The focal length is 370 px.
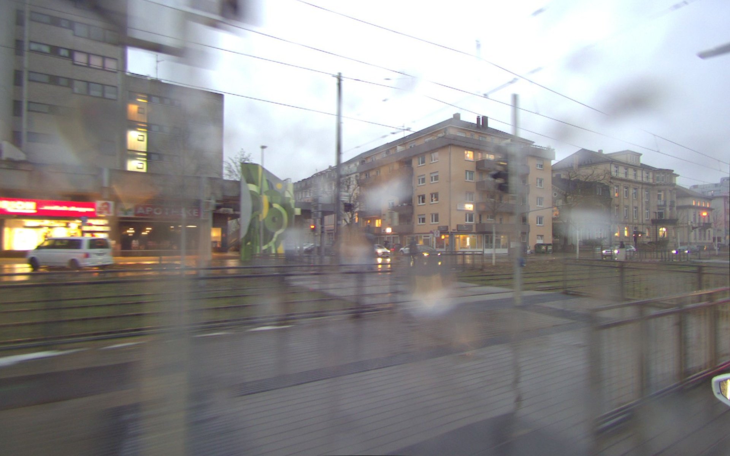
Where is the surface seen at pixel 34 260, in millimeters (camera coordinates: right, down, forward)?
(-20014, 1731, 22461)

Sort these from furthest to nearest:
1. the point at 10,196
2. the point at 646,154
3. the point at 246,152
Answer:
the point at 246,152, the point at 10,196, the point at 646,154

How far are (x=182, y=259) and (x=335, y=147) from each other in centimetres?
721

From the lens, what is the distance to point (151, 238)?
124 ft

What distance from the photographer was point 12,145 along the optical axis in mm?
31526

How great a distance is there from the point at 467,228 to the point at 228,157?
3136 cm

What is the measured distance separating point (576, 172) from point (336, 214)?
7383 cm

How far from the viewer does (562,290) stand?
10028mm

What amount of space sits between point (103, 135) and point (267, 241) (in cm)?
2089

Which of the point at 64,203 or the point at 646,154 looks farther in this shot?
the point at 64,203

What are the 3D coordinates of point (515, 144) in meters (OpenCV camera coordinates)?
(3.27, -1.83, 8.29)

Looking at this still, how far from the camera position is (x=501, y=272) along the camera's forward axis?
55.9 feet

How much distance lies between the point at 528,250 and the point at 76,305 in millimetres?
46755

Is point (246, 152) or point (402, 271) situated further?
point (246, 152)

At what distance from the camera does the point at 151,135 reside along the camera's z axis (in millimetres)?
46906

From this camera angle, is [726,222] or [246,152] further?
[246,152]

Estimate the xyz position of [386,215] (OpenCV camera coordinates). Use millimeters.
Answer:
(1069, -818, 21100)

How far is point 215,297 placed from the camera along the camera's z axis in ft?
30.5

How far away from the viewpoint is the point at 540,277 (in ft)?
46.5

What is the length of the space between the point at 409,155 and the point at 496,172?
50760 millimetres

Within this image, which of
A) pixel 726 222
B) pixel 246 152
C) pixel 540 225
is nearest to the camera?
pixel 726 222

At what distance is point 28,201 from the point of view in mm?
26166

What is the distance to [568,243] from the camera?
63076 mm
